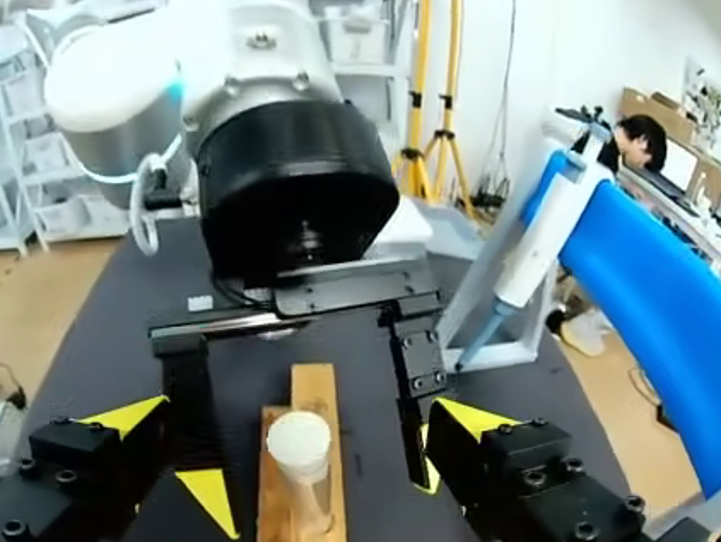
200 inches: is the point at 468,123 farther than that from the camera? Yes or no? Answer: No
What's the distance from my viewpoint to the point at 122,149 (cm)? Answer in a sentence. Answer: The point at 122,149 has a depth from the camera of 21.1 centimeters.
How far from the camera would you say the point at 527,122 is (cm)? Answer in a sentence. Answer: In this image, the depth of the point at 527,122 is roughly 233.4 centimeters.
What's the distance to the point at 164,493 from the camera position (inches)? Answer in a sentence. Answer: The depth of the point at 164,493 is 9.9 inches.
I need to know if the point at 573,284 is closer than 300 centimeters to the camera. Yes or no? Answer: Yes
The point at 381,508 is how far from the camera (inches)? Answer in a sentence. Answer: The point at 381,508 sits 10.7 inches from the camera.
